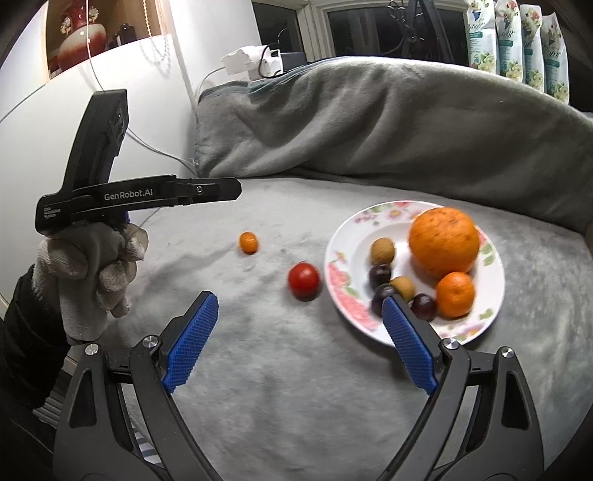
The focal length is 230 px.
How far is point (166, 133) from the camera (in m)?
0.414
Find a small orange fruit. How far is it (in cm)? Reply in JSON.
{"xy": [456, 291], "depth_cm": 14.3}
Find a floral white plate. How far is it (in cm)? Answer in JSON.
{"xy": [347, 266], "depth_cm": 20.9}
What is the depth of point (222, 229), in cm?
32.7
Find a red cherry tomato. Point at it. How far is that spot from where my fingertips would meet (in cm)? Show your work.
Where the fingertips would meet: pixel (300, 296), depth ~ 12.9 cm
Red cherry tomato: pixel (303, 276), depth ~ 20.6 cm
Forward = object depth - fingertip depth = 20.6 - 12.9 = 7.7 cm
Right of the fingertips ~ 0.4 cm
Down from the fingertips ~ 0.3 cm
Distance = sqrt(forward**2 + right**2 + down**2) = sqrt(7.7**2 + 0.4**2 + 0.3**2) = 7.7 cm
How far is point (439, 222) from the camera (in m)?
0.171
